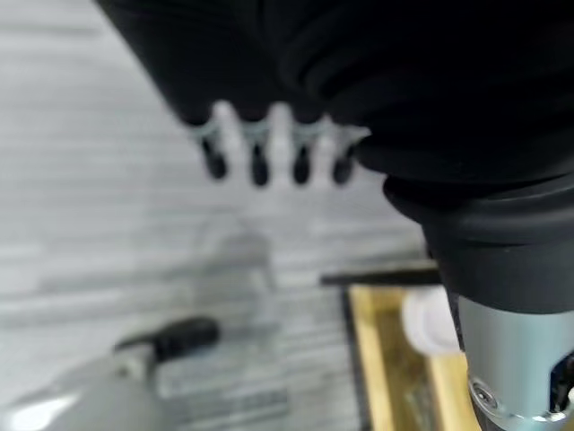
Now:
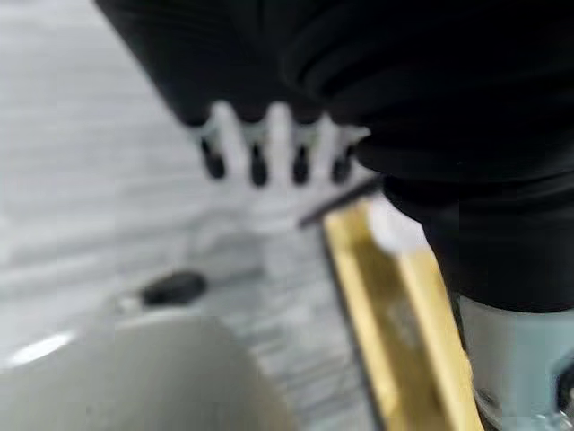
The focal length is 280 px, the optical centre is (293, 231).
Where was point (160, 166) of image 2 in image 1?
[193, 208]
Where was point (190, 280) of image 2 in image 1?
[204, 328]
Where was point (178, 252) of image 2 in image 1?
[197, 298]
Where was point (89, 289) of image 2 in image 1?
[106, 326]
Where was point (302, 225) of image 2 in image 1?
[324, 283]
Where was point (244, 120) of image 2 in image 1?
on the gripper
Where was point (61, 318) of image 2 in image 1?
[75, 353]
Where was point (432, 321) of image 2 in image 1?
out of view
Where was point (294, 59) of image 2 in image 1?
on the gripper
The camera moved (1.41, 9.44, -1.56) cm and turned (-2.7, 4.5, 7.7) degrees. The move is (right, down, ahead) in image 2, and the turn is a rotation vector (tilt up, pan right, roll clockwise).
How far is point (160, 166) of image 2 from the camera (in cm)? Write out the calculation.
In image 1: (193, 208)
Lens distortion: small
Corrected for the turn = (193, 208) rotated by (2.7, -4.5, -7.7) degrees = (164, 209)
Parallax in y = 209 - 166 = 43 px
Pixels from centre = 209 - 231 = -22 px
Depth = (focal length × move down - pixels from centre × move ahead) / parallax = (280 × 9.44 - (-22) × (-1.56)) / 43 = (2643.2 - 34.32) / 43 = 2608.88 / 43 = 60.7 cm
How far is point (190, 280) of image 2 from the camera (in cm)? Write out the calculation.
In image 1: (204, 328)
Lens distortion: small
Corrected for the turn = (204, 328) rotated by (2.7, -4.5, -7.7) degrees = (194, 328)
Parallax in y = 328 - 280 = 48 px
Pixels from centre = 328 - 231 = 97 px
Depth = (focal length × move down - pixels from centre × move ahead) / parallax = (280 × 9.44 - 97 × (-1.56)) / 48 = (2643.2 - (-151.32)) / 48 = 2794.52 / 48 = 58.2 cm
